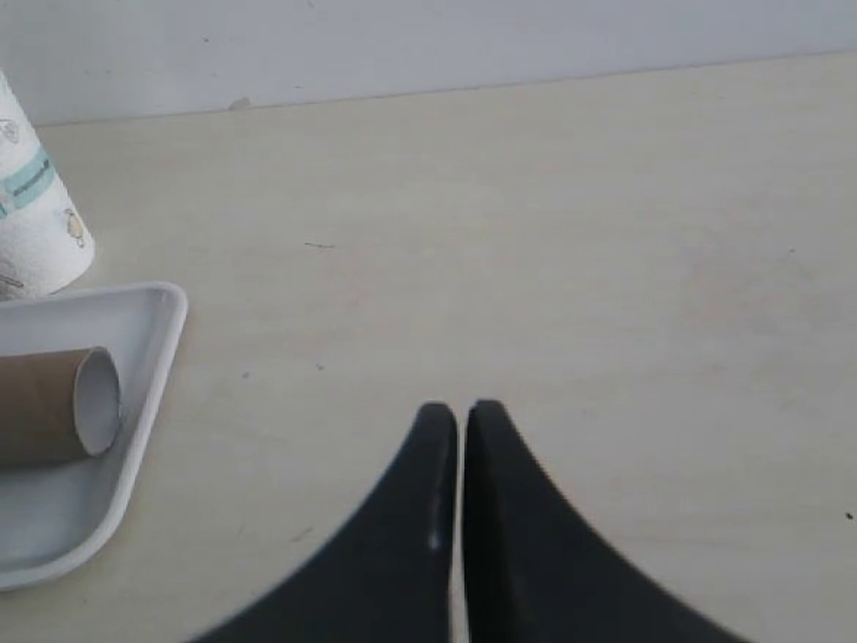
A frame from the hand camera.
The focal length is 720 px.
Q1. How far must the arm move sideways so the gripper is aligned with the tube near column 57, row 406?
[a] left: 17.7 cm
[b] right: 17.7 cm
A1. [a] left: 17.7 cm

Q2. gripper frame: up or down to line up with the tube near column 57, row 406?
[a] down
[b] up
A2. [a] down

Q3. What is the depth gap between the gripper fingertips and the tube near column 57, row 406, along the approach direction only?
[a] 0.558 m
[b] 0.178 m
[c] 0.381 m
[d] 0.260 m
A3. [b] 0.178 m

